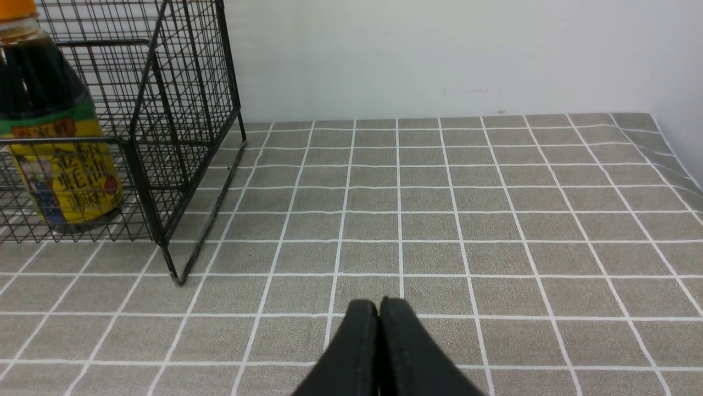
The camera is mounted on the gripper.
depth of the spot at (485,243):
0.393 m
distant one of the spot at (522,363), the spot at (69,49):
the spot at (69,49)
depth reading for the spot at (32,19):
0.313 m
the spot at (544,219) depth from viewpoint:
0.417 m
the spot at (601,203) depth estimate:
0.432 m
